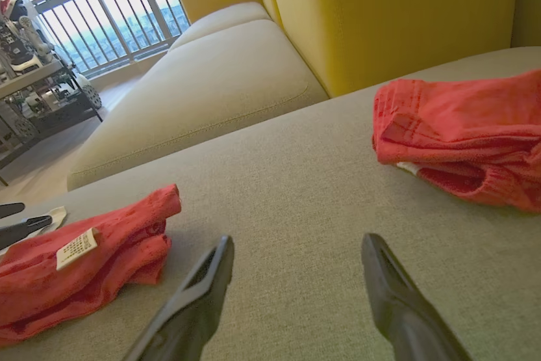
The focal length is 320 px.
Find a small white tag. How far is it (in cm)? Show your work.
Location: (82, 244)
Endpoints: (56, 262), (94, 236)
Span in the image = √((94 − 56)² + (262 − 236)²) = 46 px
Real span ≈ 2.8 cm
Distance from the camera = focal length × real span ÷ span in the image = 320 × 2.8 ÷ 46 = 19.5 cm
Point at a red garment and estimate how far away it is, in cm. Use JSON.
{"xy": [515, 140], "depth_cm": 16.9}
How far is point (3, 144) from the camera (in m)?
2.56
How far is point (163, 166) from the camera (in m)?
0.39
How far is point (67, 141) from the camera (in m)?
2.19
